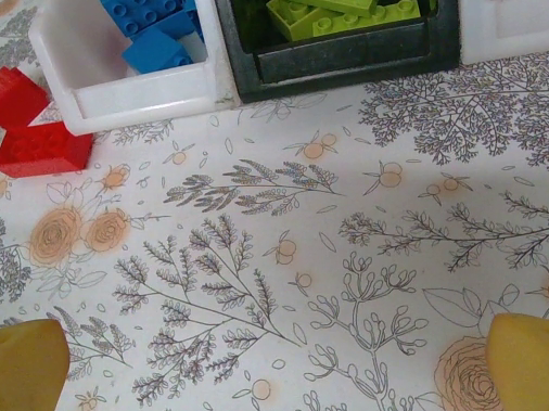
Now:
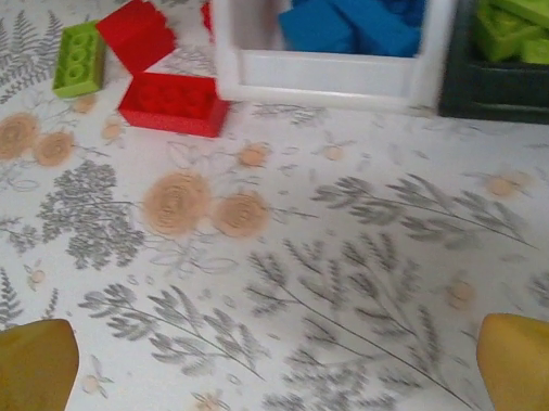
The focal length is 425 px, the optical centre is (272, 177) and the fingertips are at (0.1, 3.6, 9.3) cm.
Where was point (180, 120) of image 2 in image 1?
[46, 162]
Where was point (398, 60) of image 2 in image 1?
[196, 65]
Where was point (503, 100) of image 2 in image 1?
[287, 76]
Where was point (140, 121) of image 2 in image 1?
[18, 172]
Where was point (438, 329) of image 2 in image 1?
[270, 285]
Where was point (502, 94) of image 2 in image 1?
[283, 72]
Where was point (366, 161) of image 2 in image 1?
[205, 157]
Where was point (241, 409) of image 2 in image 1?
[115, 398]
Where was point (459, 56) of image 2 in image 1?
[237, 50]
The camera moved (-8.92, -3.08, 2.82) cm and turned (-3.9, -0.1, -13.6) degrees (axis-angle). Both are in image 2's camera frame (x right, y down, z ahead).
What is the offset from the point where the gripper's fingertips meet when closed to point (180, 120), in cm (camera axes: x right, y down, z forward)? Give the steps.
In image 1: (46, 162)
Lens distortion: small
Without the rotation = (46, 162) rotated by (3.9, 0.1, 13.6) degrees = (58, 80)
Disparity in x = 58 - 180 = -122 px
Pixels from centre = 58 - 272 = -214 px
Depth = (focal length * move right - pixels from centre * move ahead) / disparity = (425 * (-8.92) - (-214) * 2.82) / (-122) = (-3791 - (-603.48)) / (-122) = -3187.52 / (-122) = 26.1 cm
Right of the camera = (x - centre x) * depth / focal length = (180 - 272) * 26.1 / 425 = -5.6 cm
Down from the camera = (y - centre y) * depth / focal length = (120 - 177) * 26.1 / 425 = -3.5 cm
Offset = (right, down, depth) - fingertips = (-5.6, -3.5, 26.1) - (0.1, 3.6, 9.3) = (-5.7, -7.1, 16.8) cm
Between the fingers? no
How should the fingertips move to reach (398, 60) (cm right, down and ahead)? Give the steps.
In image 1: (196, 65)
Lens distortion: small
Without the rotation = (196, 65) rotated by (3.9, 0.1, 13.6) degrees = (228, 19)
Disparity in x = 228 - 398 = -170 px
Pixels from centre = 228 - 272 = -44 px
Depth = (focal length * move right - pixels from centre * move ahead) / disparity = (425 * (-8.92) - (-44) * 2.82) / (-170) = (-3791 - (-124.08)) / (-170) = -3666.92 / (-170) = 21.6 cm
Right of the camera = (x - centre x) * depth / focal length = (398 - 272) * 21.6 / 425 = 6.4 cm
Down from the camera = (y - centre y) * depth / focal length = (60 - 177) * 21.6 / 425 = -5.9 cm
Offset = (right, down, depth) - fingertips = (6.4, -5.9, 21.6) - (0.1, 3.6, 9.3) = (6.3, -9.5, 12.3) cm
Between the fingers? no
